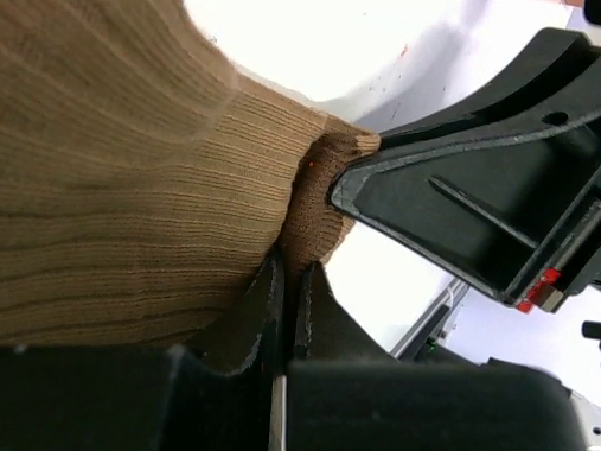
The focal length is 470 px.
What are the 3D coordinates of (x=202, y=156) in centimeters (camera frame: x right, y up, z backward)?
(-2.3, 1.6, -11.0)

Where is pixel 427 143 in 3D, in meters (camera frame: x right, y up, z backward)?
(0.041, 0.027, -0.147)

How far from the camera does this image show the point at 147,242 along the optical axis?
0.361 feet

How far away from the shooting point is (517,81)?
0.172 metres

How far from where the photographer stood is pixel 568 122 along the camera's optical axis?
14.2 centimetres

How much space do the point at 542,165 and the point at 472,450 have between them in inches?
5.95

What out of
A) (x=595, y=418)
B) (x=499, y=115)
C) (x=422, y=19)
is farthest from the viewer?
(x=595, y=418)

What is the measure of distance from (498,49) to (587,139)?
196 mm

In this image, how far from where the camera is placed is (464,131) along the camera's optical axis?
150 mm

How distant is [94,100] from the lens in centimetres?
7.7

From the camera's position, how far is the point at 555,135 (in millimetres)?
150

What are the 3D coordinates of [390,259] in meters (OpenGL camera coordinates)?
(0.058, -0.022, -0.297)

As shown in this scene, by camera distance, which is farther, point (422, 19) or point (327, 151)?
point (422, 19)

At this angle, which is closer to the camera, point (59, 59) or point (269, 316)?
point (59, 59)

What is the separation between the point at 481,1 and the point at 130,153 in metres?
0.231

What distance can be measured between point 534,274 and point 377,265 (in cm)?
12.2

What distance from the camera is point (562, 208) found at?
156mm

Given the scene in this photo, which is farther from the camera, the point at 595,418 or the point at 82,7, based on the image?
the point at 595,418

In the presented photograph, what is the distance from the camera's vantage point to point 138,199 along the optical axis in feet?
0.336

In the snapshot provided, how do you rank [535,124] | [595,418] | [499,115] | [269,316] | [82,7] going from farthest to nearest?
[595,418] → [499,115] → [535,124] → [269,316] → [82,7]

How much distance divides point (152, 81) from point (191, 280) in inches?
2.38

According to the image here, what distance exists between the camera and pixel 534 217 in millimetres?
161

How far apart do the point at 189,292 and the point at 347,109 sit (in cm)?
8.6
